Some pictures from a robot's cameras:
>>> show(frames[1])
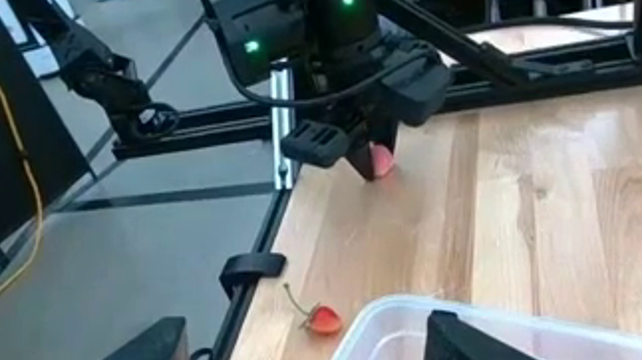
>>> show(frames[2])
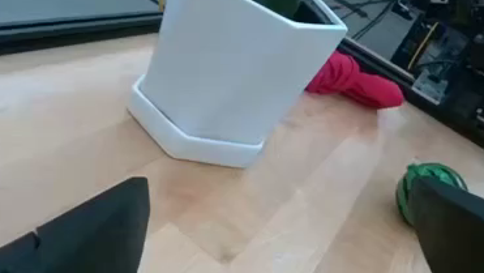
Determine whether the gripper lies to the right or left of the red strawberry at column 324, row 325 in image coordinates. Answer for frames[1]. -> left
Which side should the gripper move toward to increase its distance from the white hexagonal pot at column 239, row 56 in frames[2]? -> right
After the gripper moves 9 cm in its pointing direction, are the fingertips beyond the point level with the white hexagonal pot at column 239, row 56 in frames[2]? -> no
